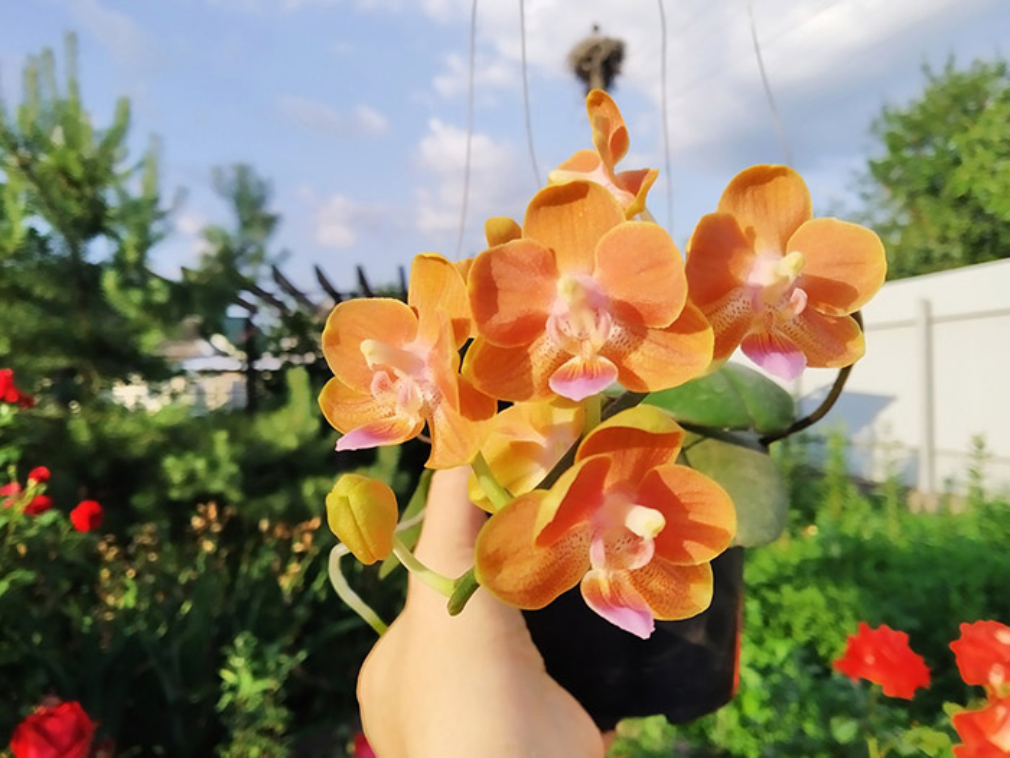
Q: Next: the green leaf at (729, 402) or the orchid plant, which is closer to the camera?
A: The orchid plant.
Q: For this photo, is the black plastic pot at (650, 663) or the yellow-orange petal at (527, 558) closer to the camera?
A: The yellow-orange petal.
Q: how far is it the green leaf at (729, 402) to the orchid plant at (596, 386)
Say it as you would aloud.
A: Nine inches.
